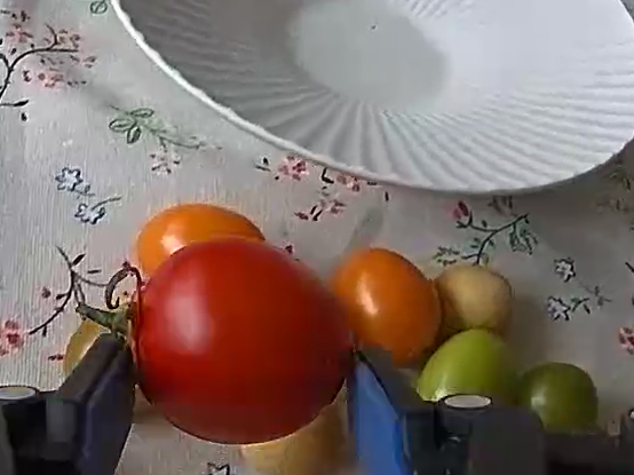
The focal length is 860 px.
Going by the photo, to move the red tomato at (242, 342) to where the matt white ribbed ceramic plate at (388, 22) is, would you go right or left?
right
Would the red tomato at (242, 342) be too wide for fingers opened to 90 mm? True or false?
false
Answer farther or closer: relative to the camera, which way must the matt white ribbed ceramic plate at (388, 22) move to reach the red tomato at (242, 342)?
closer
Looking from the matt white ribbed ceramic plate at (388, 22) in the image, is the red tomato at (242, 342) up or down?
down
